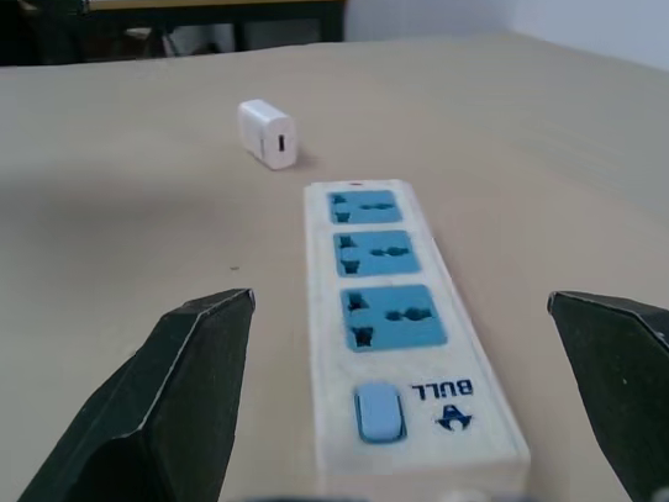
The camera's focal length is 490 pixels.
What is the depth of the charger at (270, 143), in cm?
37.1
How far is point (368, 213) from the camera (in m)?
0.24
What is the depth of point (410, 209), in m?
0.25
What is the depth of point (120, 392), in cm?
6.2
